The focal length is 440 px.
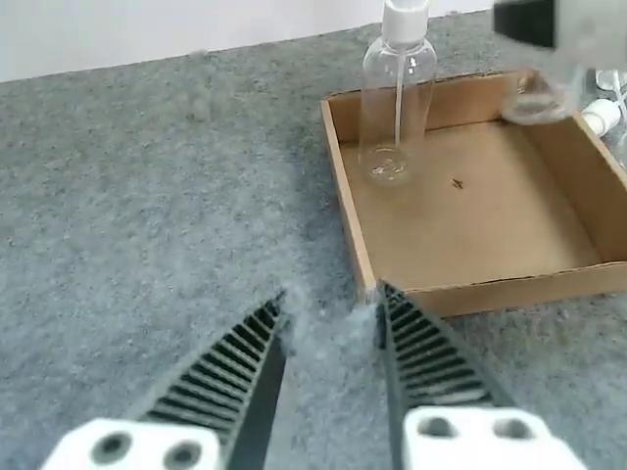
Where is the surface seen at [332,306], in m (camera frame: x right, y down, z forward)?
(0.011, 0.041, 0.250)

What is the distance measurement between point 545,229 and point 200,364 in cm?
24.0

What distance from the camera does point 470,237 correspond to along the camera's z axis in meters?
0.270

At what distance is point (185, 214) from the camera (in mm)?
298

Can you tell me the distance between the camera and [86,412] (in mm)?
224

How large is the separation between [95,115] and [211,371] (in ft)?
1.110

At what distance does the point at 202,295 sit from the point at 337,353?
0.285 ft

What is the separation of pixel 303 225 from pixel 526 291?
0.134 metres

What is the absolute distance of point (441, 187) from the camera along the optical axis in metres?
0.295

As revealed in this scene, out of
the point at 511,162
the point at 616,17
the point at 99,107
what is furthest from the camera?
the point at 99,107

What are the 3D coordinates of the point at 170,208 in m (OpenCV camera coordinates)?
(-0.097, -0.018, 0.302)

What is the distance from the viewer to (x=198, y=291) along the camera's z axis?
0.262 meters

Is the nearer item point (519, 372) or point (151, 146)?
point (519, 372)

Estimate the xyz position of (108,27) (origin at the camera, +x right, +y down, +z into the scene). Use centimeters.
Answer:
(-17.7, -17.9, 38.5)

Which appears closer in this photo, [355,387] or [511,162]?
[355,387]

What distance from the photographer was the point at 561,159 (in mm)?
283

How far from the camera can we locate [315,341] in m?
0.239

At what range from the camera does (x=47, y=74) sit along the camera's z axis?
16.04 inches

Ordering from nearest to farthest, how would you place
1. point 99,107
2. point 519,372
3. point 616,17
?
1. point 616,17
2. point 519,372
3. point 99,107

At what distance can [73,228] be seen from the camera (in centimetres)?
29.7

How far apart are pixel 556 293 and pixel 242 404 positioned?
0.203 m

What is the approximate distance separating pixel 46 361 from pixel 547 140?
1.093 feet

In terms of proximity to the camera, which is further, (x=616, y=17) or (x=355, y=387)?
(x=355, y=387)
